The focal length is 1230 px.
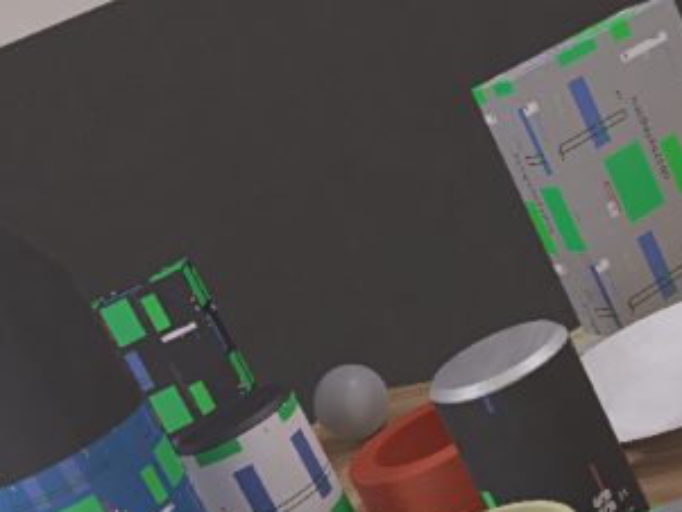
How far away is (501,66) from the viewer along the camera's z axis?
130.6 centimetres

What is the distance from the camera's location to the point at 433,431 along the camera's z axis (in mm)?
766

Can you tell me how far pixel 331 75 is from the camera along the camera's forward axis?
1.23 m

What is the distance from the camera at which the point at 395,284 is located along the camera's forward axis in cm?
124.7

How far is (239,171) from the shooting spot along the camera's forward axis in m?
1.19

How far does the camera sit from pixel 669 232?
2.845ft

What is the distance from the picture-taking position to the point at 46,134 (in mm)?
1117

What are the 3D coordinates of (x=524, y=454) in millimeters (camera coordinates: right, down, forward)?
(85, 92, 563)

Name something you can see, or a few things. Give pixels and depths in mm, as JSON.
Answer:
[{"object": "ball", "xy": [352, 402], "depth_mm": 906}, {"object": "box", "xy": [624, 166], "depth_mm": 854}, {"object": "bottle", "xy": [73, 463], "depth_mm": 607}]

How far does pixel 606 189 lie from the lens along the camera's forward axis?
0.85m
